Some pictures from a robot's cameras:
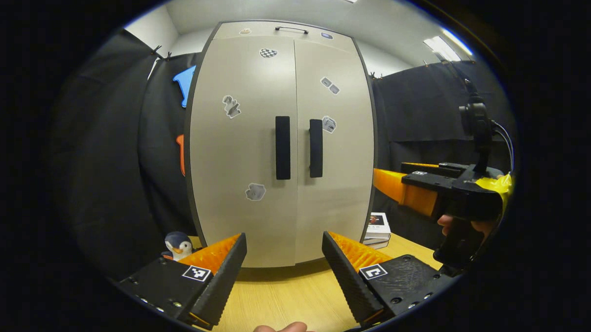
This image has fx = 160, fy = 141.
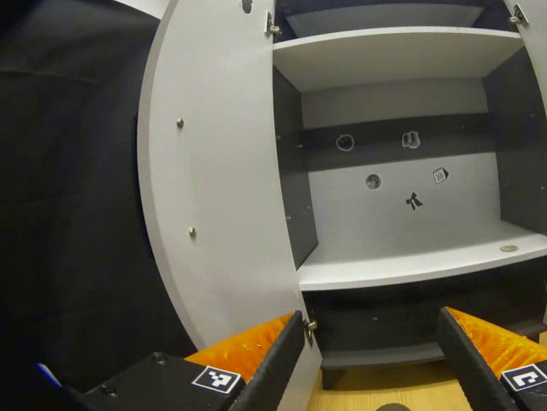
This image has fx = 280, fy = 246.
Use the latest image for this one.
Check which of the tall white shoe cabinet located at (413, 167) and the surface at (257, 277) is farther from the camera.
Farther: the tall white shoe cabinet located at (413, 167)
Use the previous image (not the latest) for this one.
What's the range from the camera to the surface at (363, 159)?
Roughly 353 millimetres from the viewpoint.
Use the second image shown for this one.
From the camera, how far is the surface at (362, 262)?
Roughly 460 millimetres from the viewpoint.
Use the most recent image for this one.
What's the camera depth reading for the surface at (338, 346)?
471 millimetres, roughly.
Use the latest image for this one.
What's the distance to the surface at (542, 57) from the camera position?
It's 207 millimetres away.
